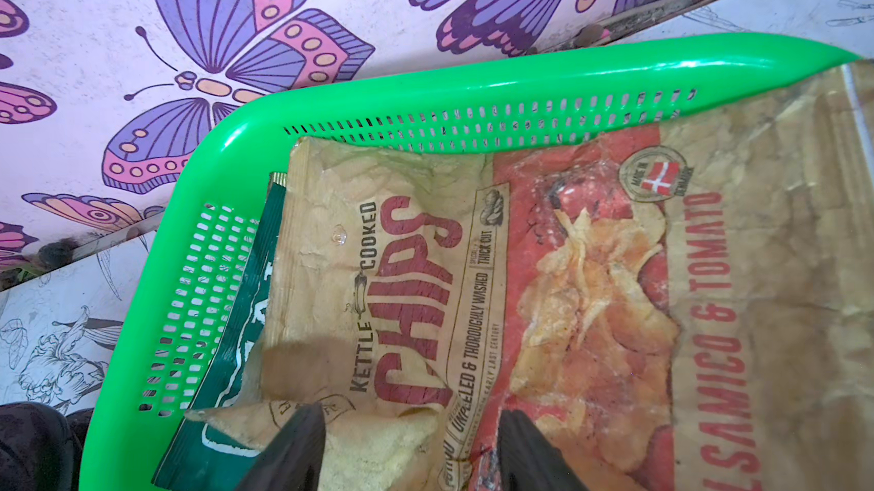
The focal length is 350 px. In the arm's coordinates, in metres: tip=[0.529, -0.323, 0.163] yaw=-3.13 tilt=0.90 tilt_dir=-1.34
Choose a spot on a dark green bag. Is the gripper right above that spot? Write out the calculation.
Dark green bag: at (234, 356)
Going straight down, the gripper lands at: (459, 409)
Error right in the picture ≈ -0.154 m
Error up in the picture ≈ 0.029 m
Picture right, in the arm's axes = (cos(yaw), sin(yaw)) = (cos(-3.13), sin(-3.13)) = (-1.000, -0.012)
Picture up, in the arm's axes = (-sin(yaw), cos(yaw)) = (0.012, -1.000)
Move = error right × picture right + error up × picture up = -0.154 × (-1.000, -0.012) + 0.029 × (0.012, -1.000) = (0.154, -0.027) m
Goal = tip + move = (0.529, -0.323) + (0.154, -0.027) = (0.683, -0.350) m
Distance to move = √(0.154² + (-0.027)²) = 0.156 m
Lined up (within 0.02 m)? 0.156 ≥ 0.02, so no
